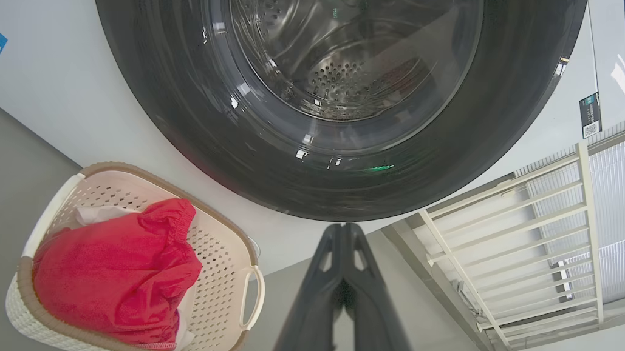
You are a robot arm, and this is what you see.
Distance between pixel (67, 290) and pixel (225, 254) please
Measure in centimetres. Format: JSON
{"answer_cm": 23.8}
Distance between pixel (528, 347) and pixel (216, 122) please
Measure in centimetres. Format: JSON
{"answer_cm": 283.6}
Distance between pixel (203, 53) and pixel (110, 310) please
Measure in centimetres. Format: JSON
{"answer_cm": 33.1}
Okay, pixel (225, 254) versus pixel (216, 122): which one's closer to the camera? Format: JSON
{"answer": "pixel (216, 122)"}
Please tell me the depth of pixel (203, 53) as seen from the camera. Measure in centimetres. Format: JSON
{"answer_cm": 39.0}
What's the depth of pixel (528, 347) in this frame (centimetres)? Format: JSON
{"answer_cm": 203.0}
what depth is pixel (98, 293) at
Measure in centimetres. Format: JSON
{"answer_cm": 35.9}
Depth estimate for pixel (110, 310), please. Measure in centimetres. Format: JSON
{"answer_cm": 35.2}
